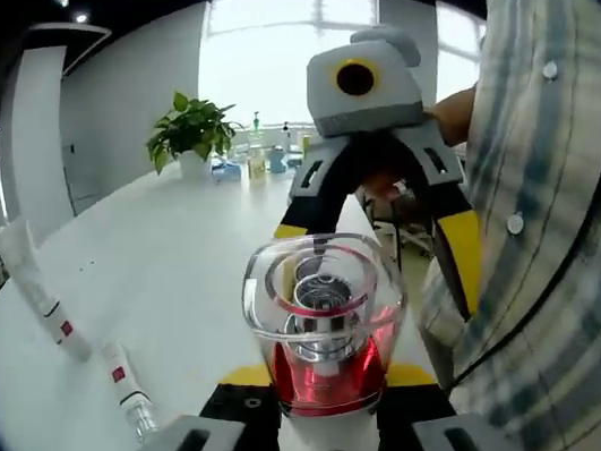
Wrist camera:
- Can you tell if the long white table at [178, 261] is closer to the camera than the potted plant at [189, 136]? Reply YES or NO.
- YES
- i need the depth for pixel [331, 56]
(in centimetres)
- 11.9 centimetres
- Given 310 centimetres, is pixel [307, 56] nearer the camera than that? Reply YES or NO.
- YES
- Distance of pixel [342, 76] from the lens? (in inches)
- 4.9 inches
